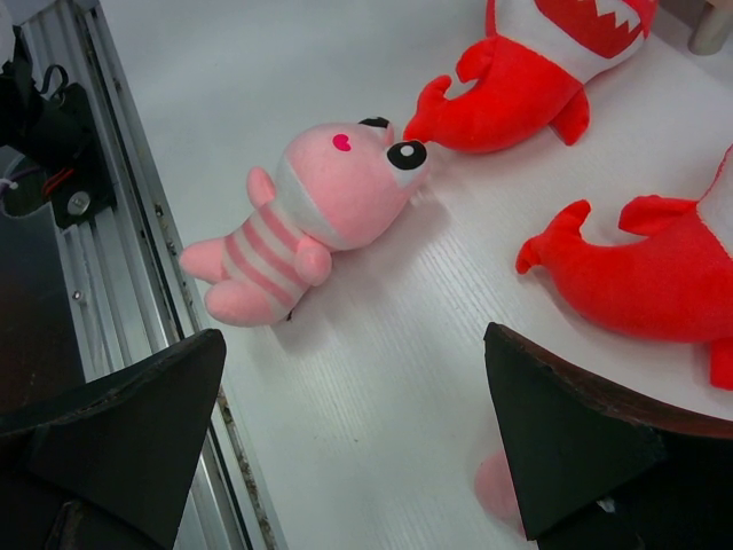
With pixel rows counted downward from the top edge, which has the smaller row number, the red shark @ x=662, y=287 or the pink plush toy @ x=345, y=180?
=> the pink plush toy
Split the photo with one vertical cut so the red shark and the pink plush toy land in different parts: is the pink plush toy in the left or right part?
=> left
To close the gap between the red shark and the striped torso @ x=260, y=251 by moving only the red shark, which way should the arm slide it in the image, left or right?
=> left
